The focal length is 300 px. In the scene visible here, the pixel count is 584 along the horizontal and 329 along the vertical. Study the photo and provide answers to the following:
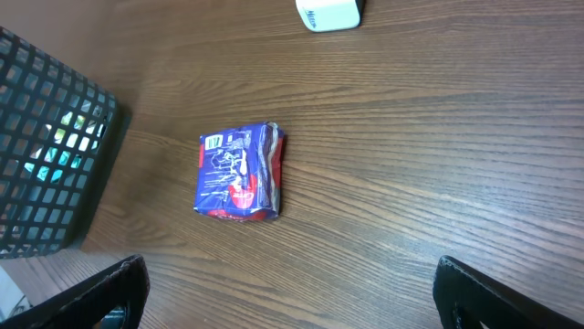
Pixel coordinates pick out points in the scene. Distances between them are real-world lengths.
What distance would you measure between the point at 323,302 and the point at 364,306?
0.05 m

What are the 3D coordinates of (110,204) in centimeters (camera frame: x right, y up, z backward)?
(-36.8, -8.5, -60.6)

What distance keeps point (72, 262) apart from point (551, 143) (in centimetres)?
81.1

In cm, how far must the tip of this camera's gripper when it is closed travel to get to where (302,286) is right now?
28.8

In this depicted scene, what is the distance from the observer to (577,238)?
252mm

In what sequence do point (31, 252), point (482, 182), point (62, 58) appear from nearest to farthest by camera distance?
point (482, 182)
point (31, 252)
point (62, 58)

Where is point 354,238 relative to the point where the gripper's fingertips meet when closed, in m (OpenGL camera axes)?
(0.076, -0.053, -0.251)

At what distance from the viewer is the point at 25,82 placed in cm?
49.3

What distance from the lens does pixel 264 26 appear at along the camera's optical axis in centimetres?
53.5

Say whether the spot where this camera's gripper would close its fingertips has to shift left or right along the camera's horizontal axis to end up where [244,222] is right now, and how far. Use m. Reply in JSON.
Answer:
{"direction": "left", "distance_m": 0.065}

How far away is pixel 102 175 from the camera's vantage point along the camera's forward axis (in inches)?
24.76

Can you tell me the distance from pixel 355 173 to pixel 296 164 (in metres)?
0.09

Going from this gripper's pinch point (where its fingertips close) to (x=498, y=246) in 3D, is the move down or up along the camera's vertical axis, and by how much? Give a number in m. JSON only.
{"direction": "down", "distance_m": 0.044}

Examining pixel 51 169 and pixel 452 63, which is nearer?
pixel 452 63

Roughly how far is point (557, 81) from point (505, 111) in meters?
0.05

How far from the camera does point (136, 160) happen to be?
23.97 inches

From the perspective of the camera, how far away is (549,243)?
26.0 cm

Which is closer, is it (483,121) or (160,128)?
(483,121)

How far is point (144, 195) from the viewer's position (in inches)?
22.10

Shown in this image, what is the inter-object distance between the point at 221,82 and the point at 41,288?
1.976 ft

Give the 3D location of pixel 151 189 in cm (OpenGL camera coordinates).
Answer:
(-25.9, -5.0, -55.5)

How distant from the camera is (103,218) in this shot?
604mm

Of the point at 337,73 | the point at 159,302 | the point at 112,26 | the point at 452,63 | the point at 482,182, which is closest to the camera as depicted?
the point at 482,182

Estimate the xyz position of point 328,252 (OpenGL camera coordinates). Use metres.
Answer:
(0.047, -0.108, -0.356)

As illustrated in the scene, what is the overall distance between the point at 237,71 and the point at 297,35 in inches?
4.96

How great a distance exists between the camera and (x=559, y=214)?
26.2cm
